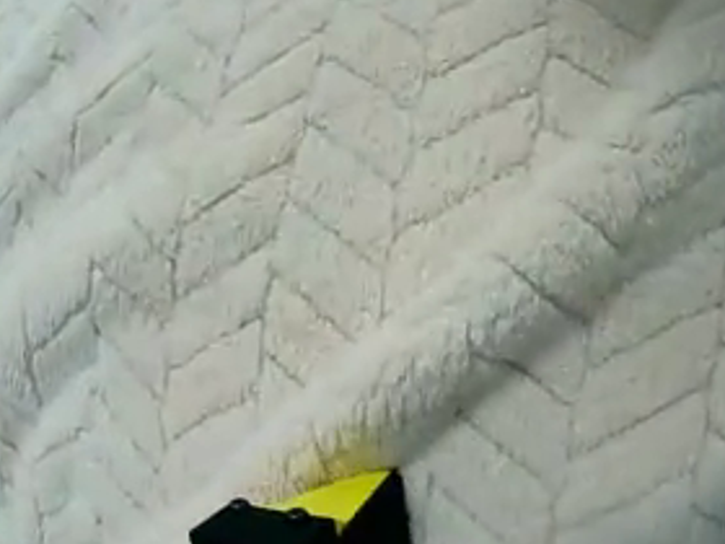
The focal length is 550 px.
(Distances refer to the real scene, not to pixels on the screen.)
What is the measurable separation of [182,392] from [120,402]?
0.067 feet

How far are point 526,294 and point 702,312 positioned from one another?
1.34 inches

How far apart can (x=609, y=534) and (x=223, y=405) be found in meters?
0.082

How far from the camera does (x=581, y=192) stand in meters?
0.096

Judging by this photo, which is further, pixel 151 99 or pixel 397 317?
pixel 151 99

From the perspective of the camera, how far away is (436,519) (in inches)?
3.88

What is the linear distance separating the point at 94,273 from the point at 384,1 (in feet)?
0.310

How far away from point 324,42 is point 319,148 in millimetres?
26

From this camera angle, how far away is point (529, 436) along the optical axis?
0.095 m

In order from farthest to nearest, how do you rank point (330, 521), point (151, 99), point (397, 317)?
point (151, 99), point (397, 317), point (330, 521)

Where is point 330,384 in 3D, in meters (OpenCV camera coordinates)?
(-0.007, 0.022, 0.107)

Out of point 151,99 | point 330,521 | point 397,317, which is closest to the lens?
point 330,521

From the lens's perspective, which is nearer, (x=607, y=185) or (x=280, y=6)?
(x=607, y=185)

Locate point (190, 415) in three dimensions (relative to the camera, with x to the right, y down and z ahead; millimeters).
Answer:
(-40, 31, 116)

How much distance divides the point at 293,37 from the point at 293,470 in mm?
94

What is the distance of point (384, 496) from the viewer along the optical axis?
94mm

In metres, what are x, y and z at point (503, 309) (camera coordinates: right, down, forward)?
(0.026, 0.007, 0.098)

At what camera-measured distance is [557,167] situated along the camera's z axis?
9.8 centimetres

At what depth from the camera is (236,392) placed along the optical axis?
0.372 ft

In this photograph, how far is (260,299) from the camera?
0.374 ft

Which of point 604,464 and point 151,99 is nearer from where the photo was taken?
point 604,464

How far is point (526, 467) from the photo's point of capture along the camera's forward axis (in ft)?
0.310

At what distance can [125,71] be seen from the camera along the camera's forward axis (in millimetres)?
135
